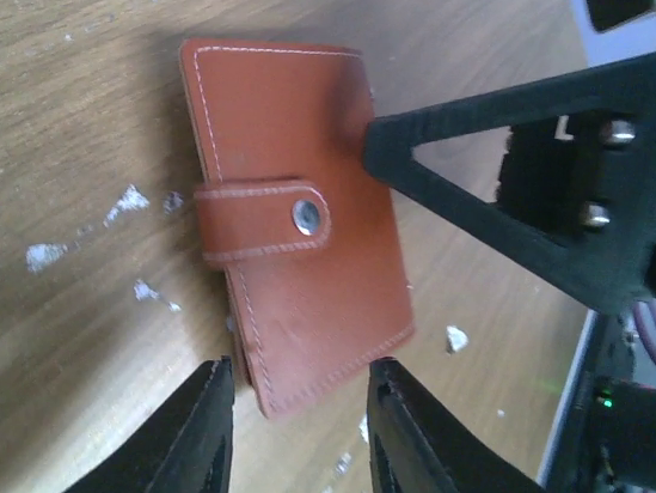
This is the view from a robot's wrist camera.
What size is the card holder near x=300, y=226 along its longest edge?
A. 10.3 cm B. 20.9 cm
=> A.
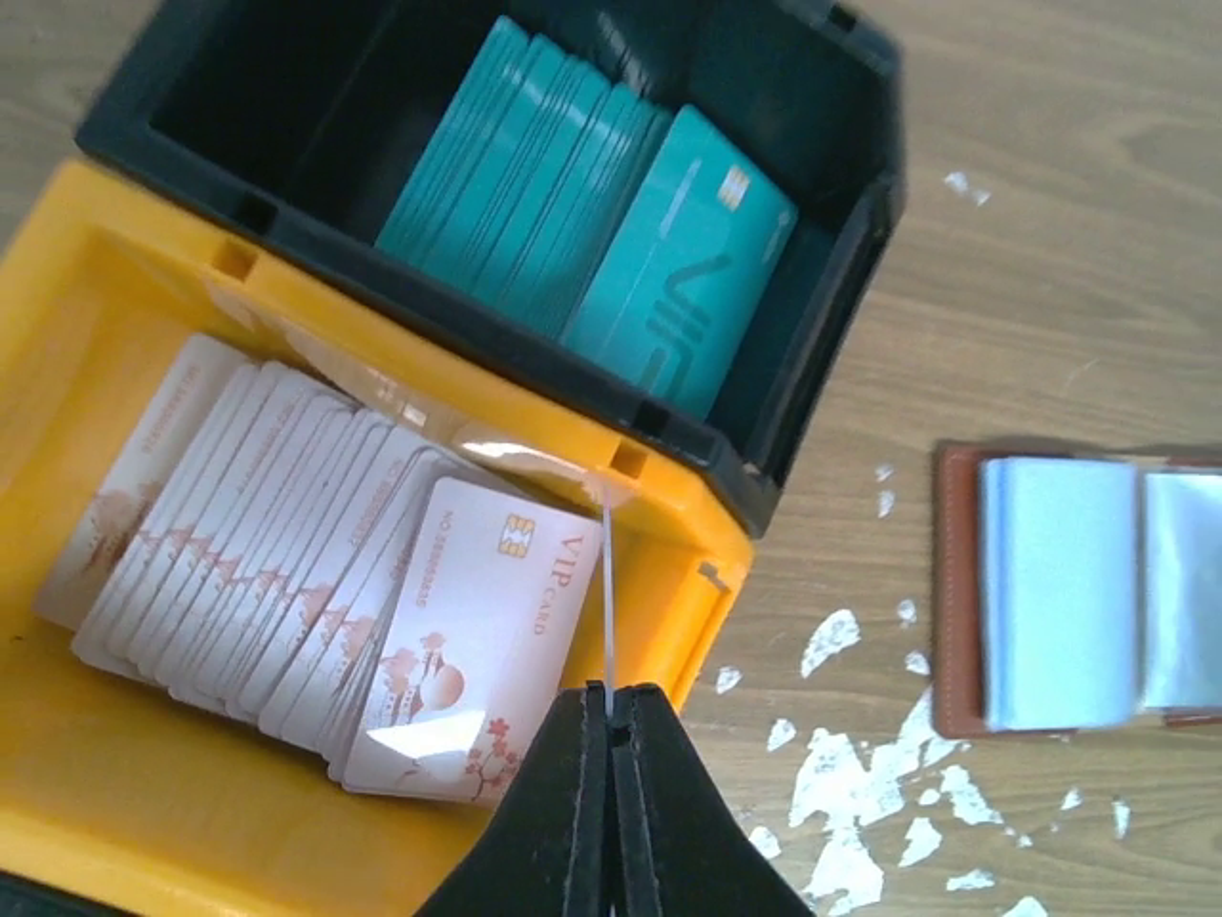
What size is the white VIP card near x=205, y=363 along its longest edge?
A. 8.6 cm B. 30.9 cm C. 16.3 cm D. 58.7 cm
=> A.
